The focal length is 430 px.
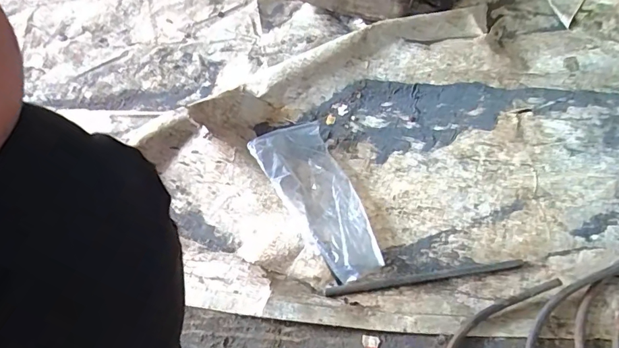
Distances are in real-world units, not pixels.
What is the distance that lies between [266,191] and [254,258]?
109 mm

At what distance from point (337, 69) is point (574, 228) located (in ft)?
1.660

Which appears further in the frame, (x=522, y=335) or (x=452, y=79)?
(x=452, y=79)

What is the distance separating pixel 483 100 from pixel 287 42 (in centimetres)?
42.0

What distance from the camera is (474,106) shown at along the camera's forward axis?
84.2 cm

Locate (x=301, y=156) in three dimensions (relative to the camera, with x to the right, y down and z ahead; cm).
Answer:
(-1.4, -3.2, 77.6)

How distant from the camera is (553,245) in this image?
667 millimetres

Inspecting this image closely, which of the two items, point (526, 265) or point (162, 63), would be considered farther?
point (162, 63)

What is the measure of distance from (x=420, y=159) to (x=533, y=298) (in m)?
0.284

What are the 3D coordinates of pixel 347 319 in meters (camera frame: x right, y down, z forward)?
(0.054, 0.205, 0.614)

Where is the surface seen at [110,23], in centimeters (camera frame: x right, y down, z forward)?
(-45.7, -34.6, 99.8)

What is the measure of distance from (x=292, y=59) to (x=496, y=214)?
0.487 m

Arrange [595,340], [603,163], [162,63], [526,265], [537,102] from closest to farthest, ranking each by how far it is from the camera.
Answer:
[595,340] → [526,265] → [603,163] → [537,102] → [162,63]

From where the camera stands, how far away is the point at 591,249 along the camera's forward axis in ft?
2.164

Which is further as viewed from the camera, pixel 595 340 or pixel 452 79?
pixel 452 79

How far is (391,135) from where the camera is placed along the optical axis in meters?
0.815

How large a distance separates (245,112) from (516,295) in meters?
0.545

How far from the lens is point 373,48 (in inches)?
34.75

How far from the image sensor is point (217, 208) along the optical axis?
723mm

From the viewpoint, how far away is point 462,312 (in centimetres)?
61.7

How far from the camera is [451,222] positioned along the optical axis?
2.299 feet

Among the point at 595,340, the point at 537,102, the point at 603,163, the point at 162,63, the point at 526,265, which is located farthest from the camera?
the point at 162,63

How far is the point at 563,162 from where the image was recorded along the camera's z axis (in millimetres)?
755
